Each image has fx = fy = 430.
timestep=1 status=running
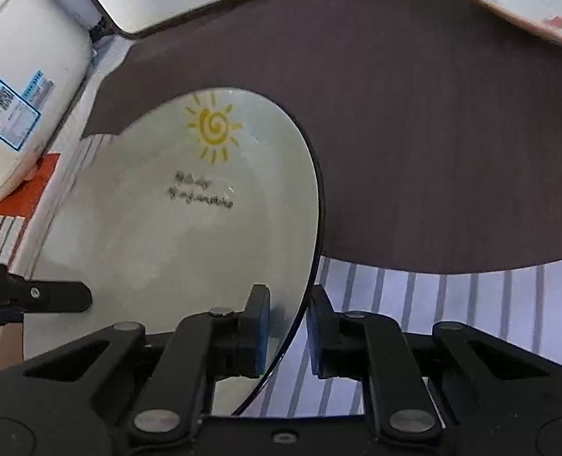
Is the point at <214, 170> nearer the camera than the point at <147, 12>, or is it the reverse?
point at <214, 170>

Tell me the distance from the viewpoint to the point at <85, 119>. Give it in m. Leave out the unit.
0.381

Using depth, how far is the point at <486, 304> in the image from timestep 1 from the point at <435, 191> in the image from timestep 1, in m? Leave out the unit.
0.054

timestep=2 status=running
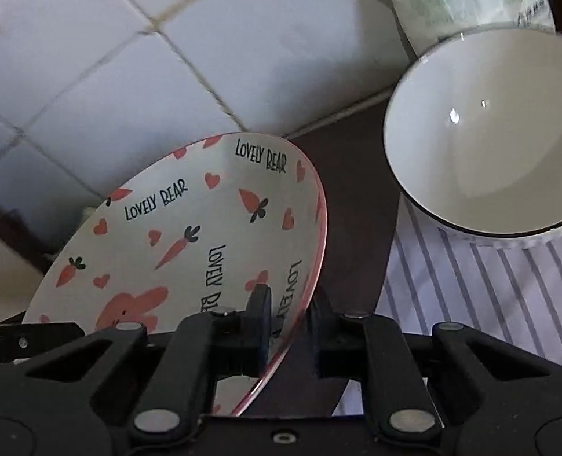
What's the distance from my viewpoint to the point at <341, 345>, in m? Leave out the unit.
0.096

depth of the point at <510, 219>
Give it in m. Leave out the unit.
0.193

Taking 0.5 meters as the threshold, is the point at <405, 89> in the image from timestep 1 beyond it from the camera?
Nope.

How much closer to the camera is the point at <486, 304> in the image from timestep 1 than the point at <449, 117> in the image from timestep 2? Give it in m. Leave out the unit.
0.063

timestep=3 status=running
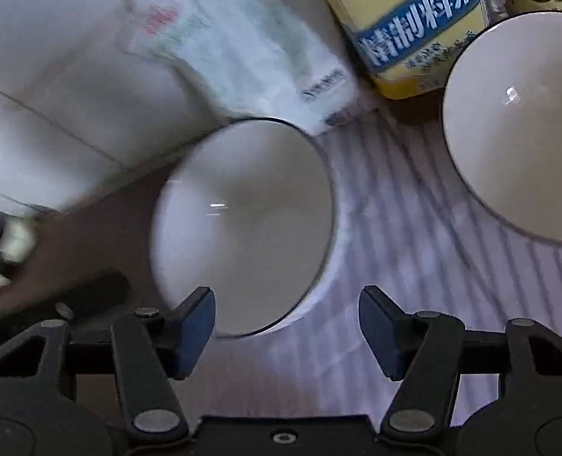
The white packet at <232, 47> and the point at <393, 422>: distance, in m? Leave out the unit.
0.221

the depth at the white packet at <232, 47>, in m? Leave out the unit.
0.230

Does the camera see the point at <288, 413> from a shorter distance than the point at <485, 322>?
Nope.

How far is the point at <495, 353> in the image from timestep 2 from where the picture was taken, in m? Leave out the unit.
0.078

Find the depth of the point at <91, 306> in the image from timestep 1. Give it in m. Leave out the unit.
0.211

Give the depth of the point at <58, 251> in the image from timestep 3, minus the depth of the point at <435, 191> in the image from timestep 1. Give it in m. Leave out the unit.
0.239

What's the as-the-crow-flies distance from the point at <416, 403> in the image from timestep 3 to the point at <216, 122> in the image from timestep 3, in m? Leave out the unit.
0.310

